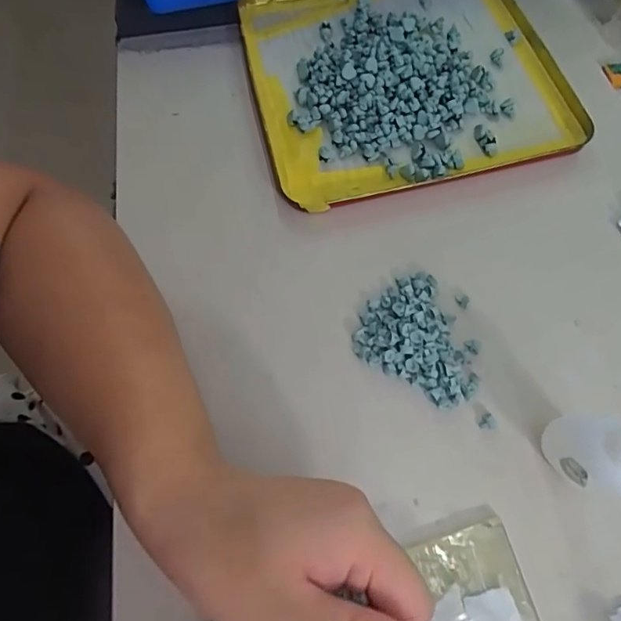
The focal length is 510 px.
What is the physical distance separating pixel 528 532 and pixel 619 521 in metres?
0.049

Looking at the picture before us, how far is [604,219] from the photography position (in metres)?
0.332

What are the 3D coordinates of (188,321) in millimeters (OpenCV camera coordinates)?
(-76, 5, 335)

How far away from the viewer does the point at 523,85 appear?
376 millimetres

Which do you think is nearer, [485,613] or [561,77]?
[485,613]

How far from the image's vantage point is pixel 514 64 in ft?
1.278

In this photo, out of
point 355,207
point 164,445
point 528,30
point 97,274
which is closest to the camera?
point 164,445

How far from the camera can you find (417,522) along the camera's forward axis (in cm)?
28.1

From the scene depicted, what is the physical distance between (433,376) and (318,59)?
26.7 centimetres

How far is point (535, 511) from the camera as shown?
278mm

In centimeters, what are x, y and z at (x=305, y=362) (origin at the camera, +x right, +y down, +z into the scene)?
(-0.2, 3.0, 31.5)

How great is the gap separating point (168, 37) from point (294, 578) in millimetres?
433

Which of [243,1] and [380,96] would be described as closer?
[380,96]

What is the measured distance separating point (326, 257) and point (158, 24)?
0.971 feet

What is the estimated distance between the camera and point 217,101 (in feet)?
1.365

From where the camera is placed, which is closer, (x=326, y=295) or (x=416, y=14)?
(x=326, y=295)

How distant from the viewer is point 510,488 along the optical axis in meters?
0.282

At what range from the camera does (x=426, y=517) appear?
11.10 inches

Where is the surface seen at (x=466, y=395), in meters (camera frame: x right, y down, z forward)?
(0.091, 0.048, 0.300)

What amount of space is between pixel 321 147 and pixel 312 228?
65 mm

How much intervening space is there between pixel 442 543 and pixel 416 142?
10.21 inches

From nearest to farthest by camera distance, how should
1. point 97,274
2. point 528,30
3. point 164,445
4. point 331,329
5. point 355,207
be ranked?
point 164,445 < point 97,274 < point 331,329 < point 355,207 < point 528,30

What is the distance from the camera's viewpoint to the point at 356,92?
0.371 meters
